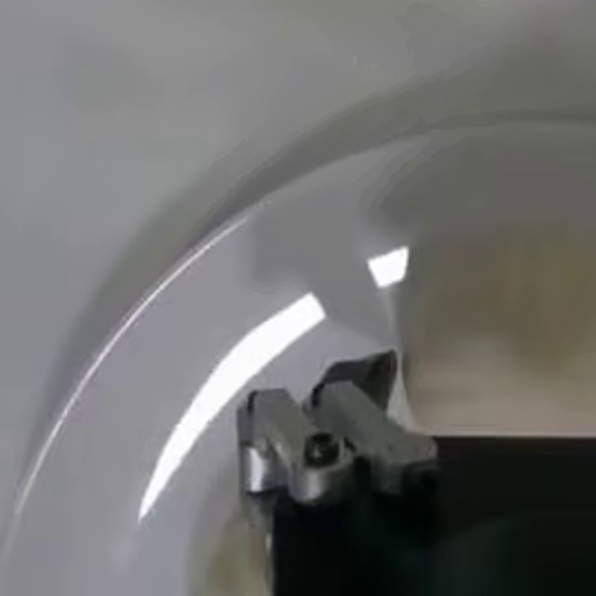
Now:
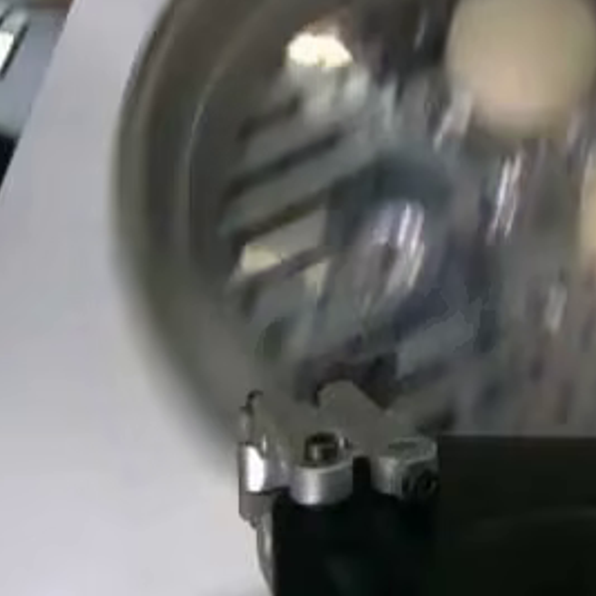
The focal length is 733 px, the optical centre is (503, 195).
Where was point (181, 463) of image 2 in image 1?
[75, 167]
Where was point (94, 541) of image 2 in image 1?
out of view
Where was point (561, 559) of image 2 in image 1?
on the gripper
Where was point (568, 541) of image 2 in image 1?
on the gripper
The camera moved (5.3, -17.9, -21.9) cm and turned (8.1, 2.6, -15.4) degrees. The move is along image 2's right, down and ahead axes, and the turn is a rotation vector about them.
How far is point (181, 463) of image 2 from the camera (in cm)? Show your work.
In image 1: (75, 167)
Lens distortion: small
Corrected for the turn = (75, 167) rotated by (-8.1, -2.6, 15.4) degrees = (42, 150)
Parallax in y = 150 - 463 = -313 px
Pixels from centre = 150 - 195 = -45 px
Depth = (focal length * move down - pixels from centre * move ahead) / parallax = (733 * (-17.9) - (-45) * (-21.9)) / (-313) = (-13120.7 - 985.5) / (-313) = -14106.2 / (-313) = 45.1 cm
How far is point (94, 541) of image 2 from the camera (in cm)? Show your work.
In image 1: out of view, so can't triangulate
Depth ~ 43.2 cm
